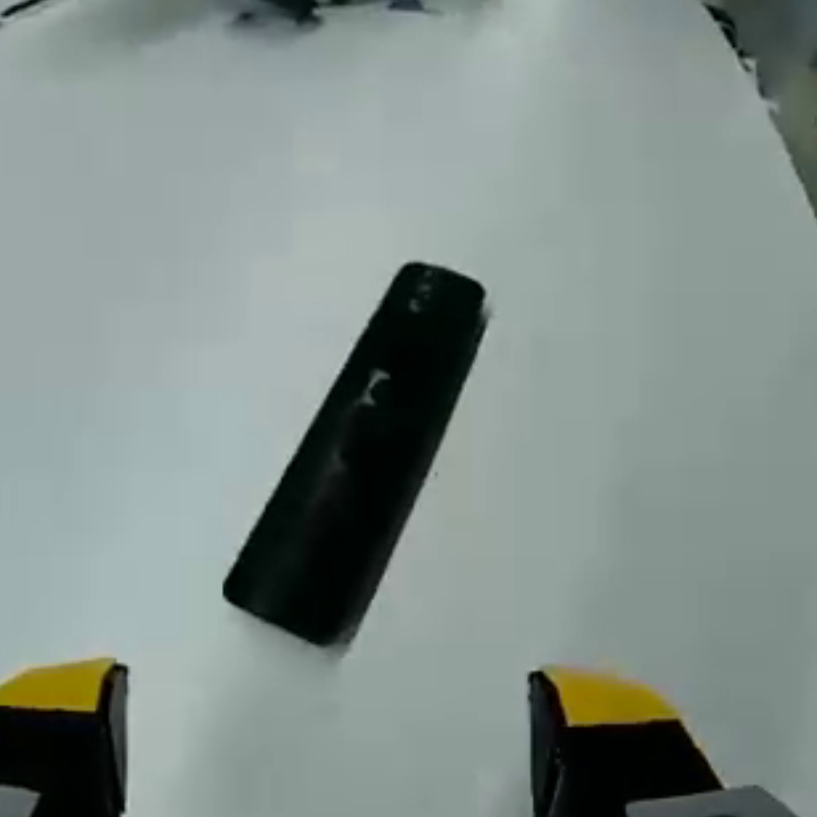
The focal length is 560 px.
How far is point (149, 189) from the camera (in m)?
0.277
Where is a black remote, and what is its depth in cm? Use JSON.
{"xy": [316, 555], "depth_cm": 16.0}
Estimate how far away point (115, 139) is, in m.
0.310
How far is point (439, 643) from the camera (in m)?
0.157
